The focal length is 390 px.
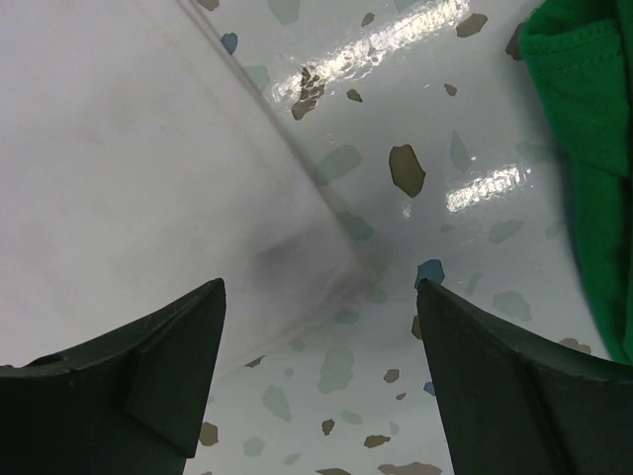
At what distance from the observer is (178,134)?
153mm

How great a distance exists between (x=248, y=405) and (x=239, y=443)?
0.087 ft

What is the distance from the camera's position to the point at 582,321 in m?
0.163

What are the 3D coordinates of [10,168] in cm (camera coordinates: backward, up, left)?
(-16.4, 3.2, 13.4)

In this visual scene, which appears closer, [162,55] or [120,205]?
[162,55]

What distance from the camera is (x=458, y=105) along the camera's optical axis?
0.462 ft

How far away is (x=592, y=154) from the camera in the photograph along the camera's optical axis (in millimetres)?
123

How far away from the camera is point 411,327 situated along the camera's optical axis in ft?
0.562

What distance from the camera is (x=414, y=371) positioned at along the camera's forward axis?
0.178 m

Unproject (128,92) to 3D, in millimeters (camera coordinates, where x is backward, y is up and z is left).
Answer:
(-150, 59, 76)

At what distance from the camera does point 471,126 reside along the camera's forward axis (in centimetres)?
14.3

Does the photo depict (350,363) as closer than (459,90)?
No

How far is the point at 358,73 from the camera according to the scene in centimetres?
14.0

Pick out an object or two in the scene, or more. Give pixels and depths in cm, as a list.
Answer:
- green shirt [584, 129]: 12.0 cm

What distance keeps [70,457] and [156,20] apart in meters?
0.142

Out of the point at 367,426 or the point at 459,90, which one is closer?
the point at 459,90

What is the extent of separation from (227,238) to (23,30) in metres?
0.109

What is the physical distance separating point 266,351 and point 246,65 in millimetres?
123
